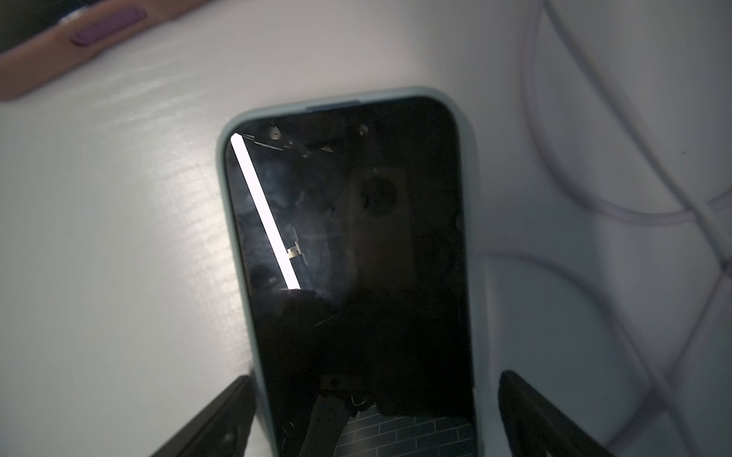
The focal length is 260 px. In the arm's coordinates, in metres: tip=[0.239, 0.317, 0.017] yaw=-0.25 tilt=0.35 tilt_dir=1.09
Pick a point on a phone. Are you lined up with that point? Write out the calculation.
Phone: at (341, 173)
Where the gripper would land: (370, 377)
Error right in the picture ≈ -0.010 m
Error up in the picture ≈ 0.070 m
Picture right, in the arm's axes = (cos(yaw), sin(yaw)) = (cos(-0.25), sin(-0.25)) = (0.969, -0.247)
Picture up, in the arm's axes = (-sin(yaw), cos(yaw)) = (0.247, 0.969)
Move = error right * picture right + error up * picture up = -0.010 * (0.969, -0.247) + 0.070 * (0.247, 0.969) = (0.008, 0.070) m
Target = tip + move = (0.239, 0.317) + (0.008, 0.070) = (0.247, 0.387) m
Distance to move = sqrt(0.008^2 + 0.070^2) = 0.070 m
Lined up (within 0.02 m)? 0.070 >= 0.02, so no
